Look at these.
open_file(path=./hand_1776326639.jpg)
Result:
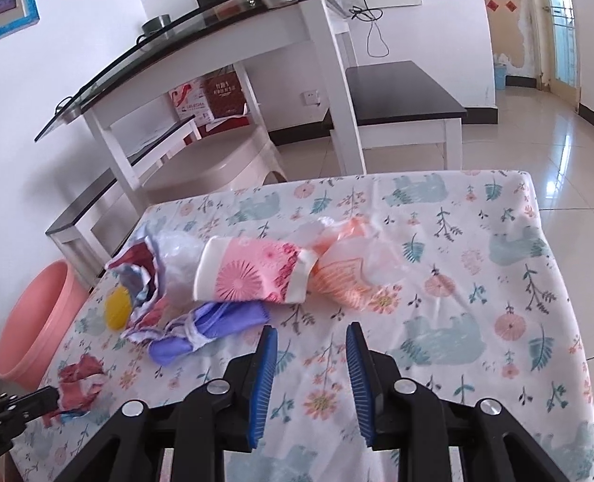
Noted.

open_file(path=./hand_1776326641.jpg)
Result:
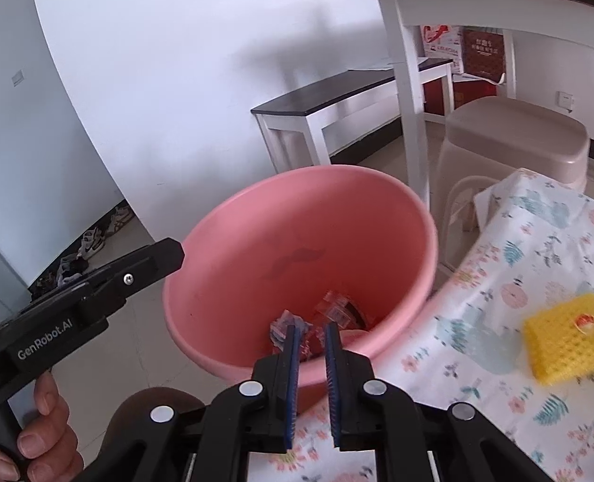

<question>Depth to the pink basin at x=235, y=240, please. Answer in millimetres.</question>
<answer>313 millimeters</answer>
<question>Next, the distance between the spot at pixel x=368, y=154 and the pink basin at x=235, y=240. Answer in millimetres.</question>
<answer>1257 millimeters</answer>
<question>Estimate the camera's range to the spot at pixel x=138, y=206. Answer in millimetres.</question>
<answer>851 millimeters</answer>
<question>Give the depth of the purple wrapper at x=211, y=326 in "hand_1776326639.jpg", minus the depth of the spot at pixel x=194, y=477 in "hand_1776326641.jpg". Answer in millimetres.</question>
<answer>159 millimeters</answer>
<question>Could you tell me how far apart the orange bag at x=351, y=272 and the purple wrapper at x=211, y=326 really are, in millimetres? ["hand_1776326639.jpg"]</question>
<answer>109 millimeters</answer>
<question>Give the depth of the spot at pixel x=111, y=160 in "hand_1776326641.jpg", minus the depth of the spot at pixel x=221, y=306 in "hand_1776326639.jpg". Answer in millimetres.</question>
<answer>542 millimeters</answer>
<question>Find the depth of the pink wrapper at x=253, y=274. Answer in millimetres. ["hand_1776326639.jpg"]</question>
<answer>198 millimeters</answer>
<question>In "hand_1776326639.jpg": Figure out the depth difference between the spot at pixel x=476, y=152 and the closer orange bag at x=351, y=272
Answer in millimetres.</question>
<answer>1052 millimeters</answer>
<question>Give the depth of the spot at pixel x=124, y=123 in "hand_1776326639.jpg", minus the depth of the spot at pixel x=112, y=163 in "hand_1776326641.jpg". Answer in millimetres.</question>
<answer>543 millimeters</answer>
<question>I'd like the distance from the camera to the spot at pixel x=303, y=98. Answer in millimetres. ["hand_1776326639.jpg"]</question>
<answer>1624 millimeters</answer>
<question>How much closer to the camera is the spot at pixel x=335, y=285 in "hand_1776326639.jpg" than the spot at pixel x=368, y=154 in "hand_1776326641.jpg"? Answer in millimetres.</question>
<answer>1225 millimeters</answer>
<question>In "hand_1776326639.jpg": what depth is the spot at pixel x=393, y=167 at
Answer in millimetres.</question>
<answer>1291 millimeters</answer>
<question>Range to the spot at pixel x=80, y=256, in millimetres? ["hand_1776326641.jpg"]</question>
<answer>1537 millimeters</answer>
